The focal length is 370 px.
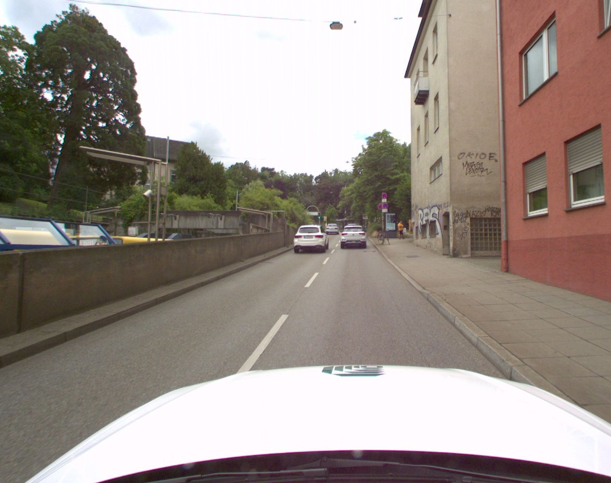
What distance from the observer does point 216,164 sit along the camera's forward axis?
67.8 metres

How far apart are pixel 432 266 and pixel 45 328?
410 inches

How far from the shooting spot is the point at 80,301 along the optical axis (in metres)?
6.59

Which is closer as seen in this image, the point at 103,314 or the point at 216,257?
the point at 103,314

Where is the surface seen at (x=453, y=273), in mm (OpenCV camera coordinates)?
(4326, 915, 10362)

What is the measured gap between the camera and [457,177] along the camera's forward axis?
15.4 metres

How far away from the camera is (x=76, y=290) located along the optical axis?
653cm

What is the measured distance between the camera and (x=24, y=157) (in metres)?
38.3

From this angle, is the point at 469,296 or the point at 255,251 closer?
the point at 469,296

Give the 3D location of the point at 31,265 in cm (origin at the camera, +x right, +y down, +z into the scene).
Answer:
(-372, 31, 563)

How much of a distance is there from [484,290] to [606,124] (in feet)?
12.0

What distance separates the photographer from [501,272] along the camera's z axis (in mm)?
9686

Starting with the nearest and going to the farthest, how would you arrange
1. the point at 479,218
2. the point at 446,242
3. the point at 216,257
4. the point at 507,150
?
the point at 507,150, the point at 216,257, the point at 479,218, the point at 446,242

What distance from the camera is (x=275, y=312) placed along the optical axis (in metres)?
6.91

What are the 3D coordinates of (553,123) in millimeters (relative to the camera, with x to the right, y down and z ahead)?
(5336, -2486, 7306)

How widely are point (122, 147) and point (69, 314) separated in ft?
111

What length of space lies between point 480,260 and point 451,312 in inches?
339

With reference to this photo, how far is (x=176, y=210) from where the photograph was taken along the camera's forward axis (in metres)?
29.1

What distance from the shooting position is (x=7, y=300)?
5.32 meters

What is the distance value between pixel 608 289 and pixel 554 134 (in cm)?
346

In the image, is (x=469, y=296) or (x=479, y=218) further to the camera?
(x=479, y=218)

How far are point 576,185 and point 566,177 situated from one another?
11.1 inches

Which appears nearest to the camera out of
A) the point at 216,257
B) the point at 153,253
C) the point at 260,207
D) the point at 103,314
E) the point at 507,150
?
the point at 103,314
